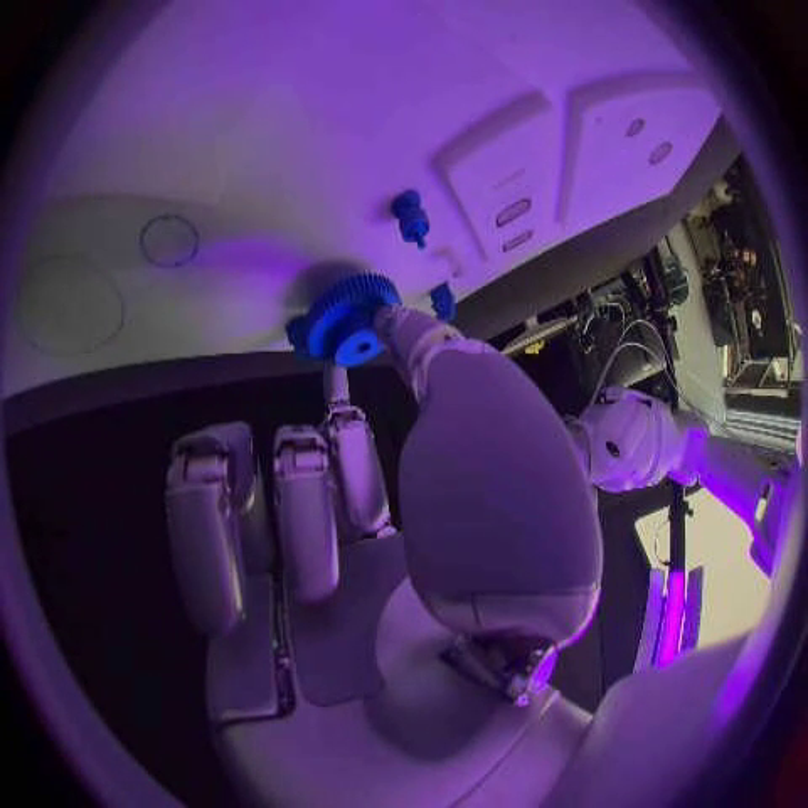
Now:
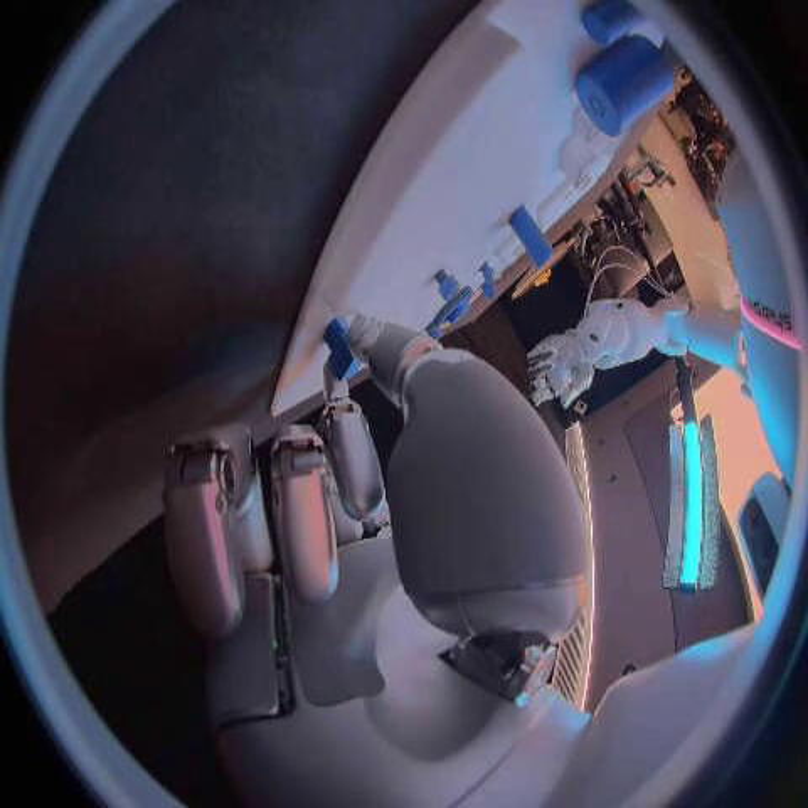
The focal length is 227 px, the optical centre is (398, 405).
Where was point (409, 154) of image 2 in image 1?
out of view
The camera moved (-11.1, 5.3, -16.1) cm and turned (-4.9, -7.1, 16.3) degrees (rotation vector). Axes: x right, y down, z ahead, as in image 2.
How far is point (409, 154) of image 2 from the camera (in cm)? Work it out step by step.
Match in image 1: out of view, so can't triangulate
Depth by eye ≈ 5.4 cm
